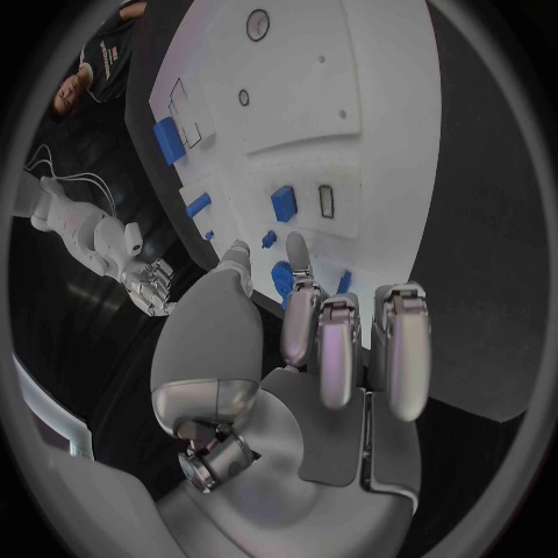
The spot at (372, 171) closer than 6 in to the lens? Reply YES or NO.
YES

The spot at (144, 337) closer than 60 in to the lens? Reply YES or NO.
YES

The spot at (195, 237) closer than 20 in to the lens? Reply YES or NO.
YES

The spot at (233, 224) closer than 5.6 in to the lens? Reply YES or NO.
NO

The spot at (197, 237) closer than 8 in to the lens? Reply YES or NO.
NO

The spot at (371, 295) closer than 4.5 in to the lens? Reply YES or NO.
NO

